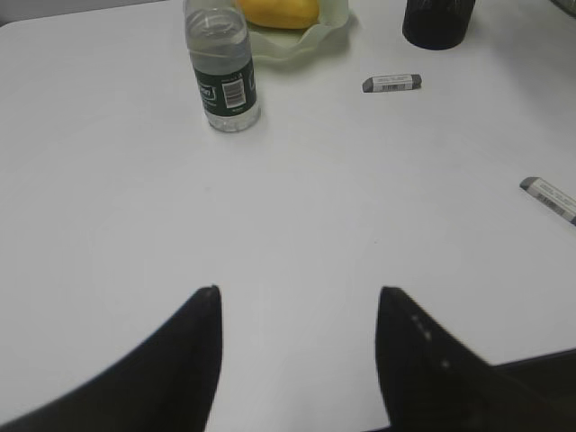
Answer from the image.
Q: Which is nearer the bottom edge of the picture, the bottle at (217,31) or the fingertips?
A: the fingertips
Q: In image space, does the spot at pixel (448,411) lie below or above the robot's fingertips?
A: below
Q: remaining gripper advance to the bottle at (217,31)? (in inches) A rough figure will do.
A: 13
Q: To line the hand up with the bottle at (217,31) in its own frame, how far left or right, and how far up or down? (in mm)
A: 69 left, 74 up
